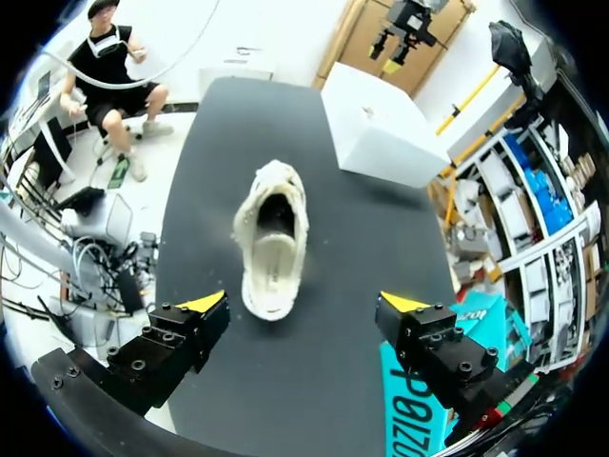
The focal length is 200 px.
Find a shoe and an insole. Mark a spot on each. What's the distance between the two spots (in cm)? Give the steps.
Shoe: pixel (271, 221), depth ≈ 27.9 cm
Insole: pixel (273, 249), depth ≈ 27.5 cm
Gap across the image ≈ 4.0 cm
Depth gap = 27.9 - 27.5 = 0.4 cm
Total distance = √(gap across the image² + depth gap²) = √(4.0² + 0.4²) = 4.0 cm
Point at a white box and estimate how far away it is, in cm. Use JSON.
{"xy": [385, 140], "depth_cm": 37.3}
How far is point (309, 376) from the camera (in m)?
0.257
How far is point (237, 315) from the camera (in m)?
0.269
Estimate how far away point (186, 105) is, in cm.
122.2
